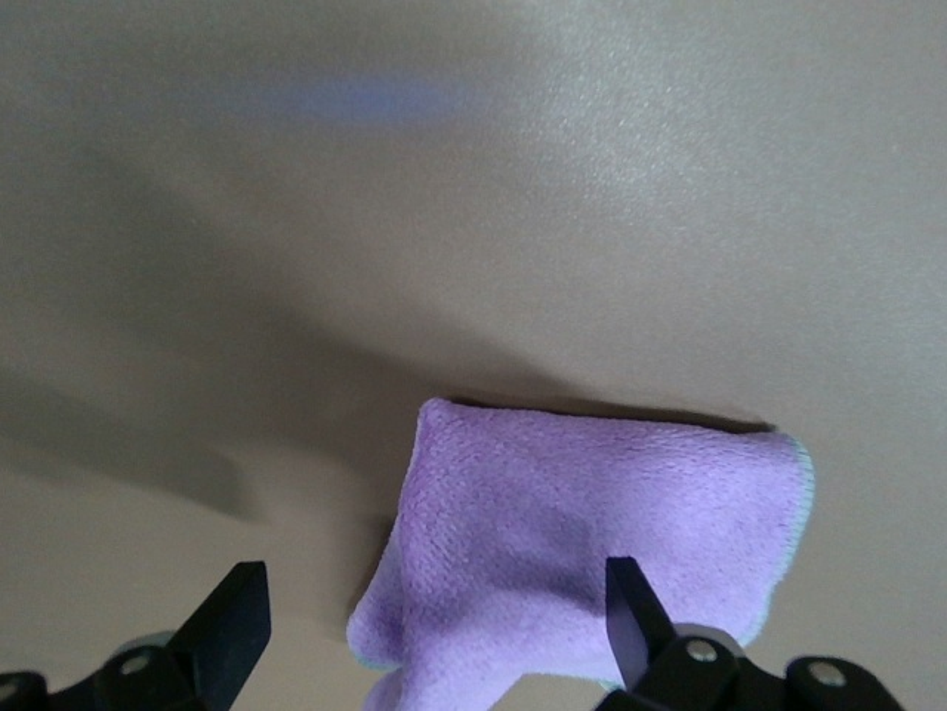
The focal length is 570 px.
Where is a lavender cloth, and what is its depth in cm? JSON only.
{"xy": [484, 596], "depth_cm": 15.2}
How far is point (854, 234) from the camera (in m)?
0.152
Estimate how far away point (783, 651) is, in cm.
22.7
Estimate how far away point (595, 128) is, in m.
0.136
